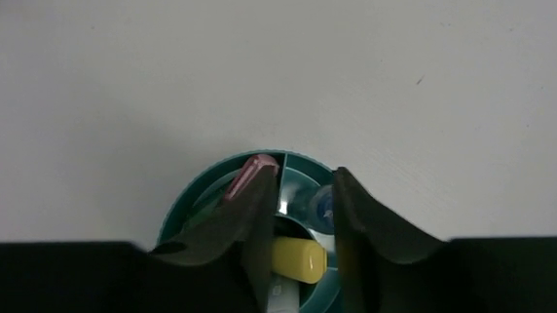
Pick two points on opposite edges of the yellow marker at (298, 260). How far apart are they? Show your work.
Actual span ≈ 2.3 cm
Opposite edges: (297, 281), (301, 238)
Span in the image = sqrt((301 - 297)^2 + (281 - 238)^2) = 43 px
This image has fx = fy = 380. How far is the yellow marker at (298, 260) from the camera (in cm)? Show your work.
Depth = focal length * actual span / span in the image = 380 * 2.3 / 43 = 20.3 cm
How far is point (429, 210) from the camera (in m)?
0.374
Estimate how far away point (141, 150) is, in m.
0.346
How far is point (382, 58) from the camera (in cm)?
40.3
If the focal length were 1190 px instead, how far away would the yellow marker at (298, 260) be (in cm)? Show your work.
Depth = focal length * actual span / span in the image = 1190 * 2.3 / 43 = 63.7 cm
